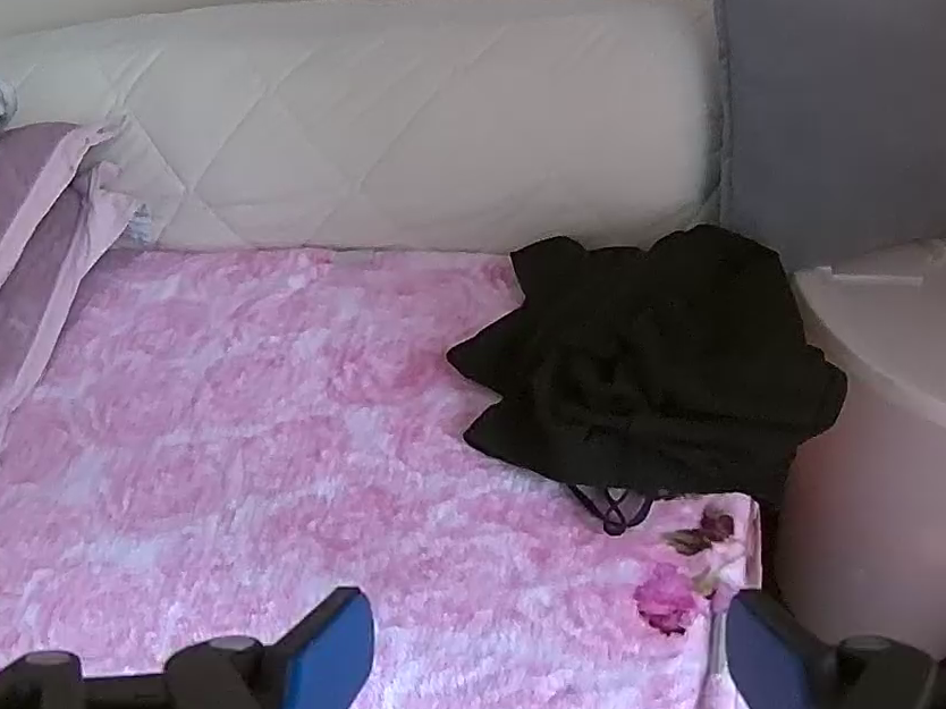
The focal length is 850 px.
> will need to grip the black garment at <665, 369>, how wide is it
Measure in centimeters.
38.3 cm
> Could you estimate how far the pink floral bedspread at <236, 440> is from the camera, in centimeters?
79.0 cm
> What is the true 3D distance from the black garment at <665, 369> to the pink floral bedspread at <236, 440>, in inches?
16.5 in
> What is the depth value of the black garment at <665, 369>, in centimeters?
72.1 cm
